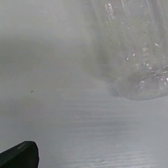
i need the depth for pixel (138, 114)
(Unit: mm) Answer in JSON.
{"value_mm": 255}
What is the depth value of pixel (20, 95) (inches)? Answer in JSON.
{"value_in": 8.7}
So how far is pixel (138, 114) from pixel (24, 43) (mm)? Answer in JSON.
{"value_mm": 107}
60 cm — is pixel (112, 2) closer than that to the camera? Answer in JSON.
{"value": true}
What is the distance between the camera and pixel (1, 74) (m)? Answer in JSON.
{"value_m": 0.216}
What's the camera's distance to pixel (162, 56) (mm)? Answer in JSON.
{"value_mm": 219}
